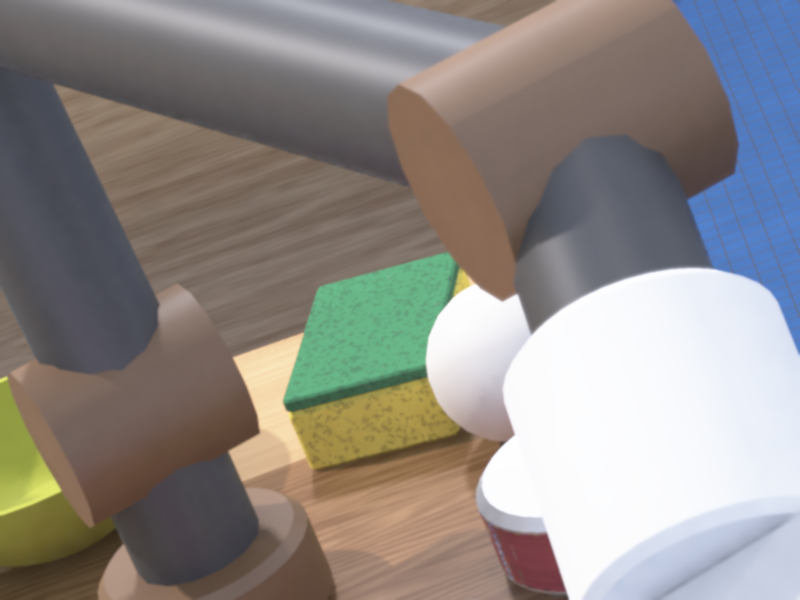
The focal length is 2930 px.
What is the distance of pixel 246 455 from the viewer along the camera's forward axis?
1235 millimetres

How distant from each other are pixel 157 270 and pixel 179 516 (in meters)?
0.436

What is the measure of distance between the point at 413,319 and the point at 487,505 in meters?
0.170

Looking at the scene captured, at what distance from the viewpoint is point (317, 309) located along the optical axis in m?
1.250

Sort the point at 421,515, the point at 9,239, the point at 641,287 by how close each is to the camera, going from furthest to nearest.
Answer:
the point at 421,515 → the point at 9,239 → the point at 641,287

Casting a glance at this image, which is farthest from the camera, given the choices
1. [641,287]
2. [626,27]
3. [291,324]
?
[291,324]

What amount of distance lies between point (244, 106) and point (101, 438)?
225 mm

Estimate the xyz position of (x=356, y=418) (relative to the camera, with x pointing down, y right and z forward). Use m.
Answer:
(0.048, -0.018, 1.183)

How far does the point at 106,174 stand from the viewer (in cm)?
146.8

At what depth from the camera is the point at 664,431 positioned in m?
0.689

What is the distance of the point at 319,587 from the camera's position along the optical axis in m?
1.093

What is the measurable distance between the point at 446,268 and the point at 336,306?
50mm

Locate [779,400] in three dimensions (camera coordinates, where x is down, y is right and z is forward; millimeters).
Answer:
(24, 91, 699)

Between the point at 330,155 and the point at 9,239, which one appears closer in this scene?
the point at 330,155

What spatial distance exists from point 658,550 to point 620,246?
0.088 m

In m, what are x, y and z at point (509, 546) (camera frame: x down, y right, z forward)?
(0.088, 0.039, 1.046)

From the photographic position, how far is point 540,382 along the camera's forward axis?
716mm

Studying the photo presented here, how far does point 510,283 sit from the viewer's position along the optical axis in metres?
0.764

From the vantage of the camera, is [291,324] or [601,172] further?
[291,324]

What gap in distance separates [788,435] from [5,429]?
0.640m

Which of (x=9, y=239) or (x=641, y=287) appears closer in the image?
(x=641, y=287)

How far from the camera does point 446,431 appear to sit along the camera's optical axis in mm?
1180

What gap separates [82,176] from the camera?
3.409 feet
